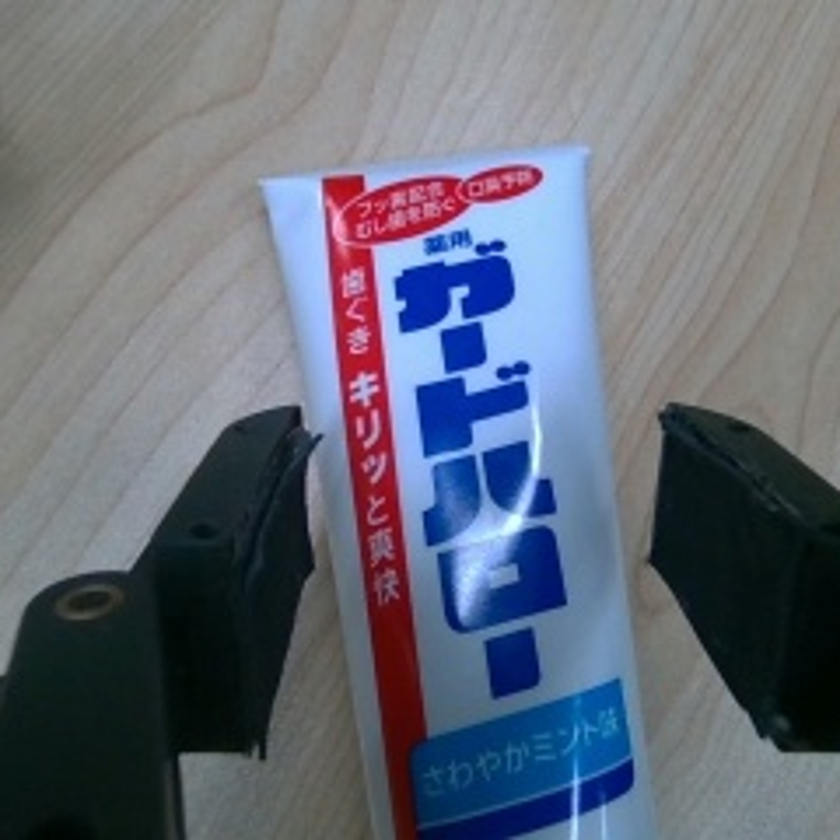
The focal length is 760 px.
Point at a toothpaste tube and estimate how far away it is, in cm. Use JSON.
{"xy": [432, 250], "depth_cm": 12.8}
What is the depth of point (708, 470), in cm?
8.7
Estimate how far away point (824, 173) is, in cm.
15.4
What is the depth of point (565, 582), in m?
0.114
